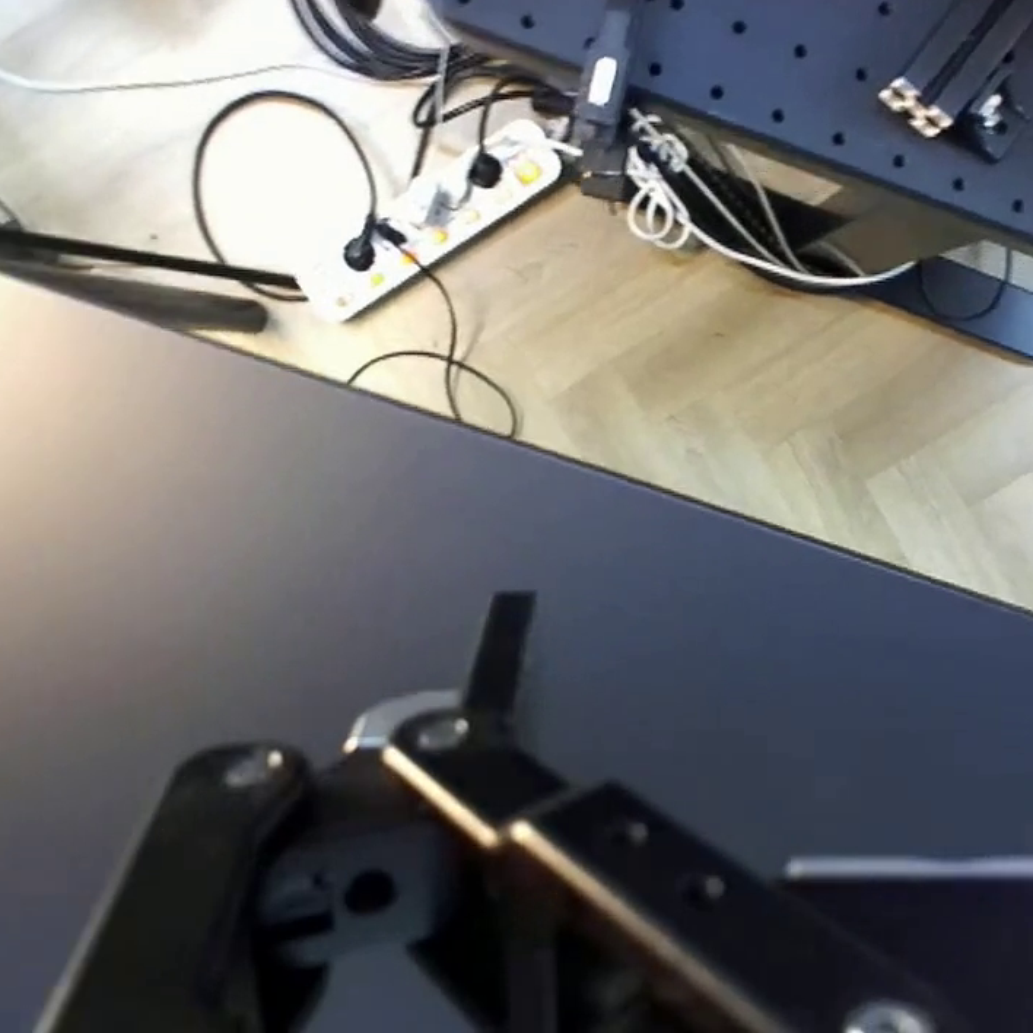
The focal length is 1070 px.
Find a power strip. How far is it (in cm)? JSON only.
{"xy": [442, 213], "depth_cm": 119.3}
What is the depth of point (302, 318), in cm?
123.3
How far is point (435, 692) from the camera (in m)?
0.528
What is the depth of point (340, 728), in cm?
53.0
